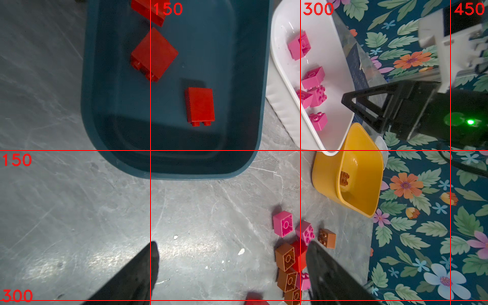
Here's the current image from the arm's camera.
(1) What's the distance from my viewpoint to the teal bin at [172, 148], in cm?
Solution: 20.7 cm
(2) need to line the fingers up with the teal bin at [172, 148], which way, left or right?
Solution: left
